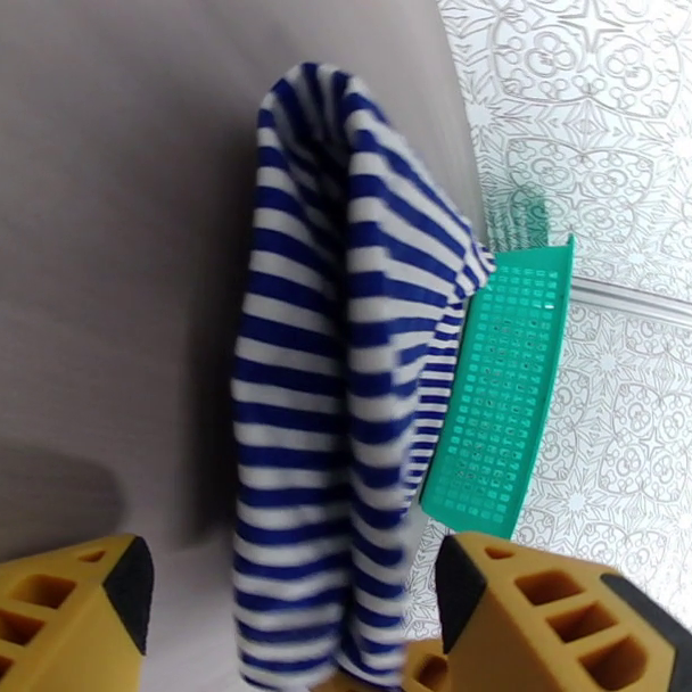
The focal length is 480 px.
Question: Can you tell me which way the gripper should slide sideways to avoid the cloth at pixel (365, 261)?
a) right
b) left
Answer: b

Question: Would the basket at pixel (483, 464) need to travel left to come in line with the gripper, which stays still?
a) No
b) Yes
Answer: b

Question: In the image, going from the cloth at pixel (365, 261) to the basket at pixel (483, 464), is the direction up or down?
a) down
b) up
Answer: a

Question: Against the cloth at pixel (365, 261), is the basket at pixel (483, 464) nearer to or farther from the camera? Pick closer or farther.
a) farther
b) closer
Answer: a

